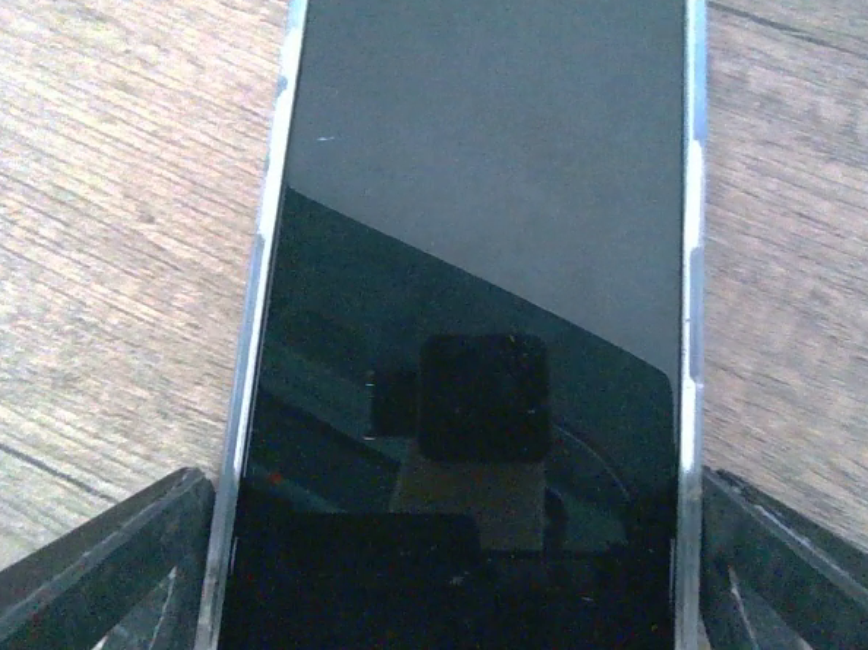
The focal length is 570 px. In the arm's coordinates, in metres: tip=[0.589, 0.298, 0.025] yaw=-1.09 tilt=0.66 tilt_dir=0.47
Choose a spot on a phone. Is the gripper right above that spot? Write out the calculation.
Phone: pixel (462, 459)
Where the gripper would land: (453, 505)
Gap right in the picture: about 0.001 m
Gap up in the picture: about 0.008 m
Picture right, in the arm's axes = (cos(yaw), sin(yaw)) = (cos(-1.09), sin(-1.09)) = (0.462, -0.887)
Picture up, in the arm's axes = (-sin(yaw), cos(yaw)) = (0.887, 0.462)
Move = gap right * picture right + gap up * picture up = 0.001 * (0.462, -0.887) + 0.008 * (0.887, 0.462) = (0.008, 0.003) m
Goal = tip + move = (0.589, 0.298) + (0.008, 0.003) = (0.597, 0.301) m
Distance to move = sqrt(0.008^2 + 0.003^2) = 0.009 m
Lined up (within 0.02 m)? 0.009 < 0.02, so yes
